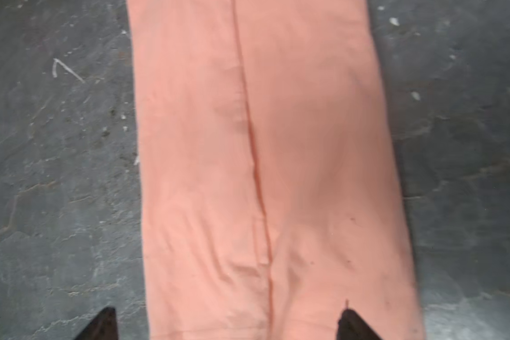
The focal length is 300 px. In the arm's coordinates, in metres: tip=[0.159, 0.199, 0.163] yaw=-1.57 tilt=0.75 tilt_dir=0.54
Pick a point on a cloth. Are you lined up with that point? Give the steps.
Cloth: pixel (275, 237)
Spot straight below the gripper: (311, 248)
Gap right in the picture ≈ -0.028 m
Gap up in the picture ≈ 0.007 m
Picture right, in the arm's axes = (cos(yaw), sin(yaw)) = (cos(-1.57), sin(-1.57)) = (0.001, -1.000)
Picture up, in the arm's axes = (-sin(yaw), cos(yaw)) = (1.000, 0.001)
Move = gap right × picture right + gap up × picture up = -0.028 × (0.001, -1.000) + 0.007 × (1.000, 0.001) = (0.007, 0.028) m
Target = tip + move = (0.159, 0.199) + (0.007, 0.028) = (0.166, 0.227) m
Length of the move = √(0.007² + 0.028²) = 0.029 m
Lined up (within 0.02 m)? 0.029 ≥ 0.02, so no
